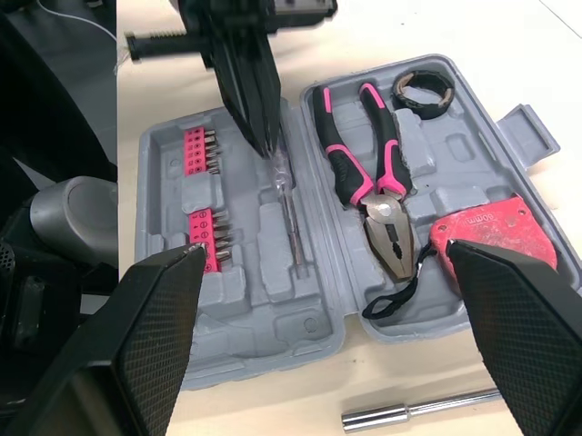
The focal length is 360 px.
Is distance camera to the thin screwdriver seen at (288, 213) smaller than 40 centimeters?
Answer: yes
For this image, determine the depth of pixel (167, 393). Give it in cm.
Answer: 7.2 centimeters
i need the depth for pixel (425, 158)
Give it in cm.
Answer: 23.2 centimeters
